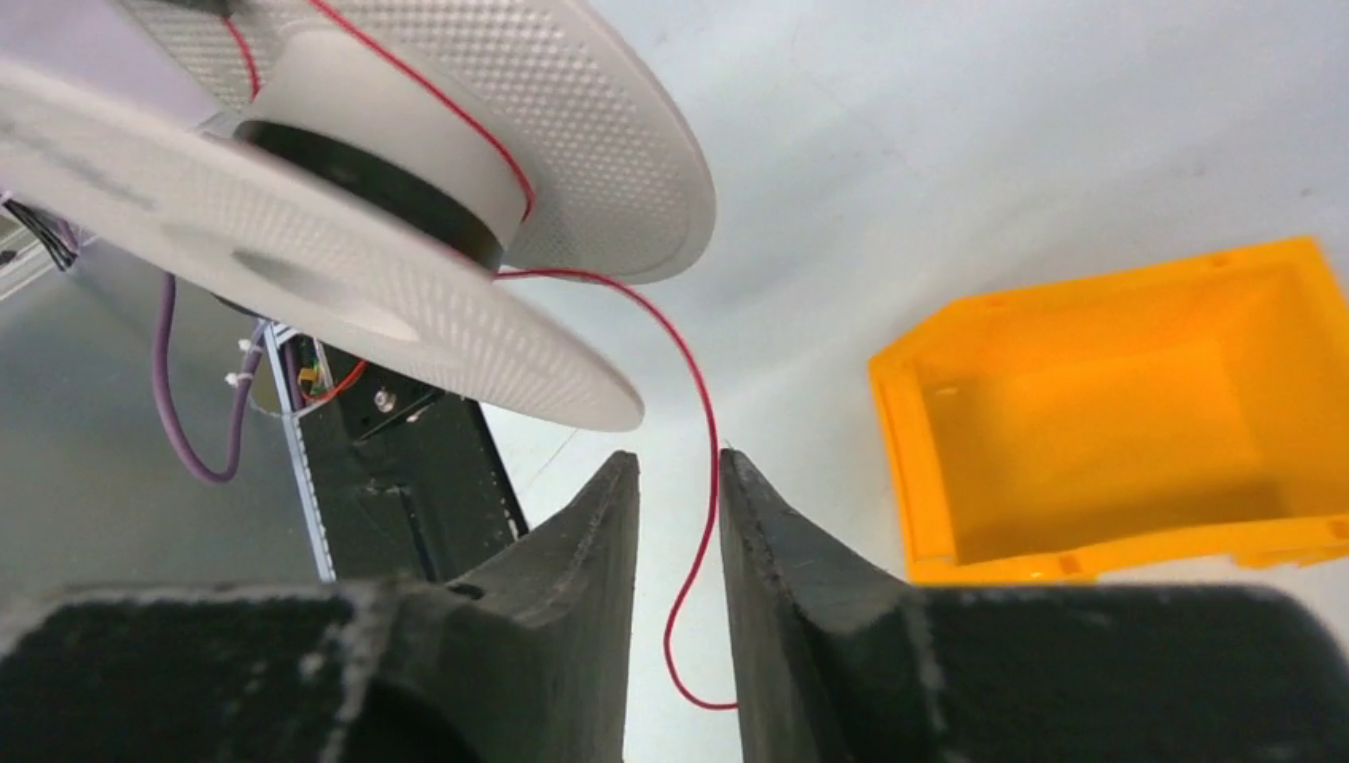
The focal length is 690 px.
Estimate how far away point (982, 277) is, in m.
0.381
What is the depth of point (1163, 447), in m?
0.324
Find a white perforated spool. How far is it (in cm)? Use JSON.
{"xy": [180, 194], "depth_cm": 13.0}
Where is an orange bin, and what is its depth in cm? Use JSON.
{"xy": [1112, 406], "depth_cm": 33.6}
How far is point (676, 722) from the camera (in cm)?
34.2
